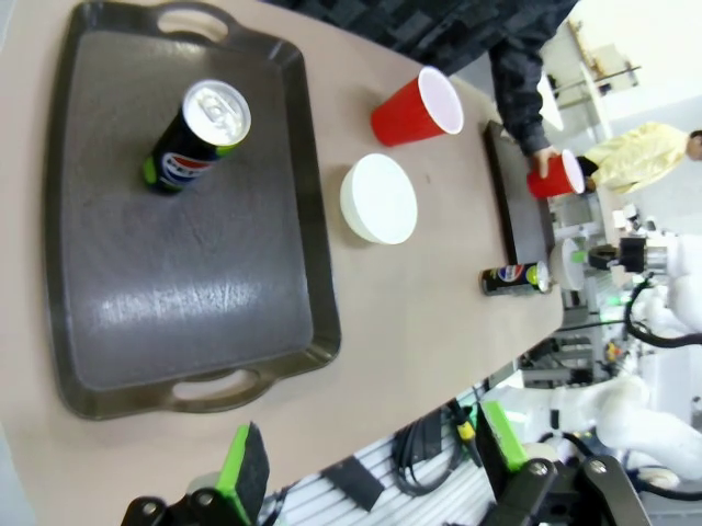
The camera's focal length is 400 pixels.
- nearest pick (the surface at (621, 107), the surface at (618, 393)): the surface at (618, 393)
- distant one of the surface at (240, 125), the surface at (414, 259): the surface at (414, 259)
- lens-to-surface at (89, 311) distance: 28.2 centimetres
